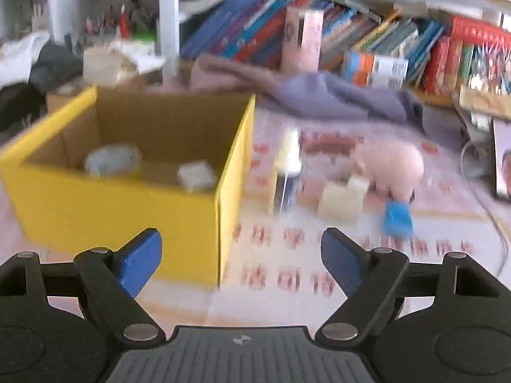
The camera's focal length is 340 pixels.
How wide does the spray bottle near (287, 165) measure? 3.1 cm
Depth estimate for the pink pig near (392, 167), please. 42.0 cm
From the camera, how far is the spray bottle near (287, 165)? 36.7 cm
